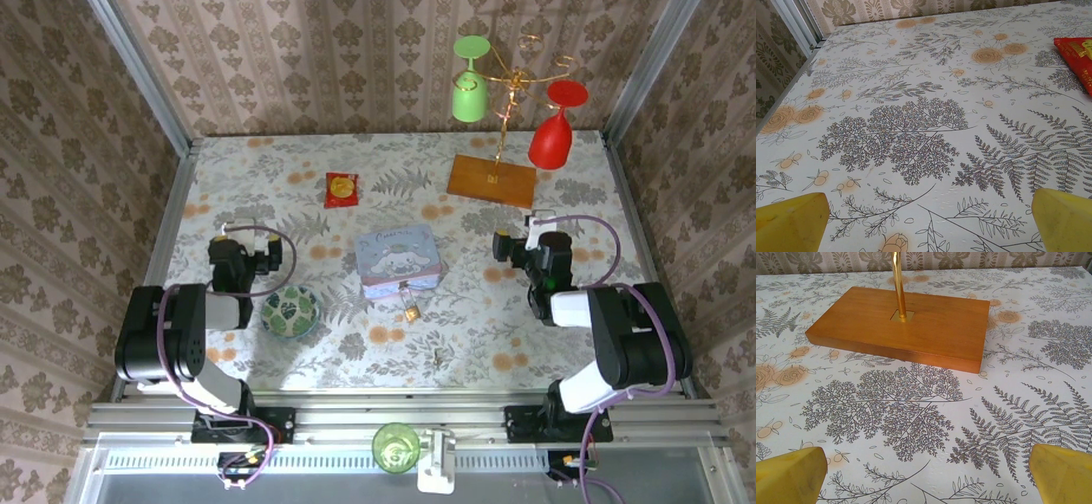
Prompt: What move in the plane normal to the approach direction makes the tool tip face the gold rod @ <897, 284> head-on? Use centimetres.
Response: The move is 3.1 cm to the left and 7.0 cm up.

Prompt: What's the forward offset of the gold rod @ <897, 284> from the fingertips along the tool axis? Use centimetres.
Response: The gold rod @ <897, 284> is 18.2 cm ahead.

